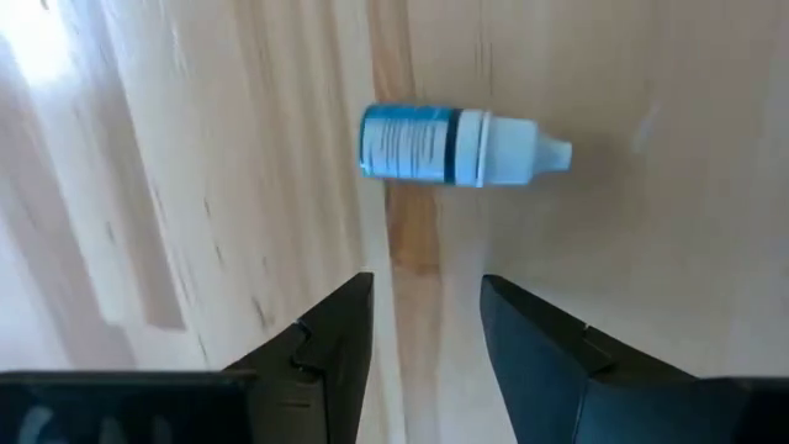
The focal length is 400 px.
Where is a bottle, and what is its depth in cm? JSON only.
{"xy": [448, 146], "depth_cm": 9.0}
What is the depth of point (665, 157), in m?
0.091
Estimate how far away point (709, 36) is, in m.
0.082
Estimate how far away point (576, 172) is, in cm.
9.7
